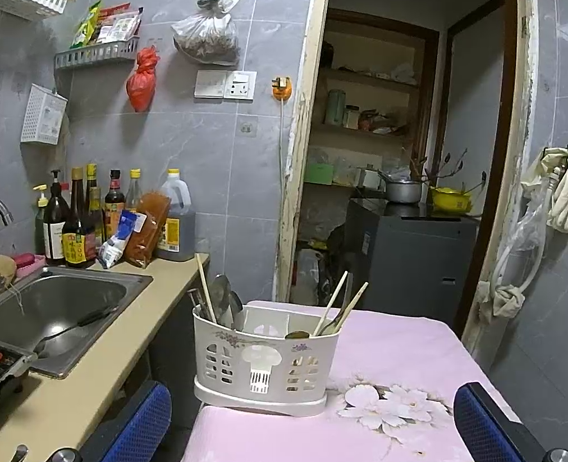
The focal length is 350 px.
(1) Along the viewing direction, how far away is the surface at x=494, y=244?
Solution: 102.3 cm
(2) I'd like the distance from the camera to the surface at x=205, y=72.
Solution: 90.6 cm
(3) Out of the surface at x=482, y=262 and the surface at x=553, y=234, which is closer in?
Solution: the surface at x=553, y=234
(4) Is the surface at x=554, y=251 or the surface at x=347, y=161 the nearer one?
Solution: the surface at x=554, y=251
(5) Need depth of the surface at x=329, y=47 from the camera.
Solution: 206.6 cm
(6) How distant is the surface at x=494, y=244 from the surface at x=554, y=251?
Solution: 22.3 cm
